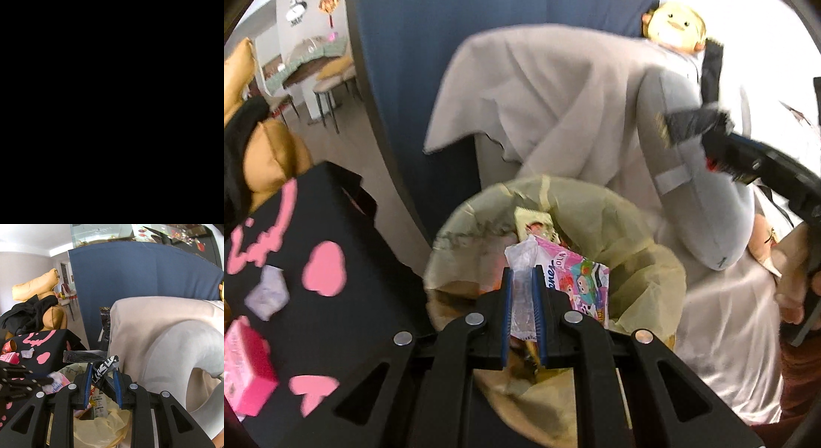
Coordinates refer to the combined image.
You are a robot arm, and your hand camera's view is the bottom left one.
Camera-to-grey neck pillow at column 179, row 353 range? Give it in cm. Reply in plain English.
Its depth is about 14.2 cm.

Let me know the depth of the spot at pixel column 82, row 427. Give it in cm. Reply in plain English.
Approximately 14.8 cm.

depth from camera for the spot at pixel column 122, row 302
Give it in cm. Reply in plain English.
Its depth is about 33.1 cm.

